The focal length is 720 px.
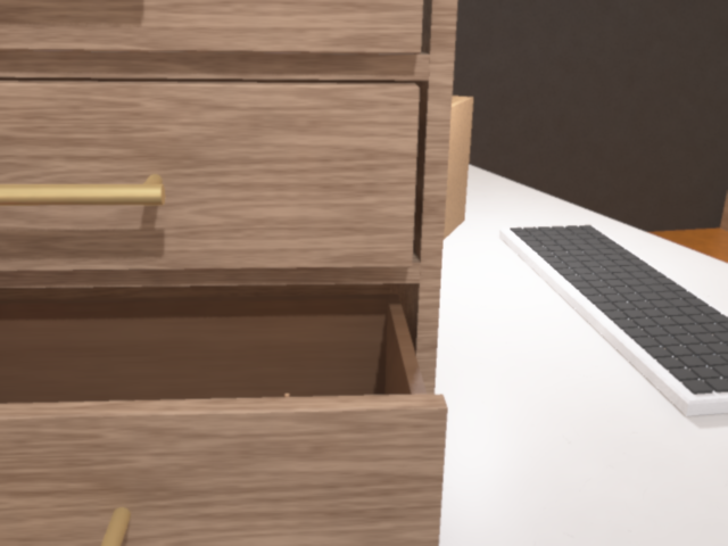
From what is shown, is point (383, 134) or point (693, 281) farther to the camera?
point (693, 281)

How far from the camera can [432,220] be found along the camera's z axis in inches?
17.28

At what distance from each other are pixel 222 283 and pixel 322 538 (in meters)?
0.172

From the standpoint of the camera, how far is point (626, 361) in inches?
24.65

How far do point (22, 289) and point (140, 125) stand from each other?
289mm

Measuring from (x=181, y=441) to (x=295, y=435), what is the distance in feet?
0.165

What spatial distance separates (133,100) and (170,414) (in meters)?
0.178

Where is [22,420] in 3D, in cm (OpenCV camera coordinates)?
(-14.7, 6.3, 31.0)

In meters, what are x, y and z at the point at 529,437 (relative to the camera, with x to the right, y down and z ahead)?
(0.119, 0.118, 0.515)

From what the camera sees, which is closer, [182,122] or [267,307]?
[182,122]

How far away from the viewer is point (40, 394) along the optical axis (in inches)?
19.45

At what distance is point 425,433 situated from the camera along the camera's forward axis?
326 millimetres

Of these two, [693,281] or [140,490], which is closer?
[140,490]

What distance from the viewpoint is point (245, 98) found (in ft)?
1.294

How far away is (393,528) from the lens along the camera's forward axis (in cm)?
34.4

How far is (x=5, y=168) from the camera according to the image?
39.9cm

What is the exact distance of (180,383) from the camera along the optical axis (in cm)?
49.8

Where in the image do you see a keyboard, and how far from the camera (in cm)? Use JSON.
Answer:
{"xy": [635, 311], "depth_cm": 68.5}
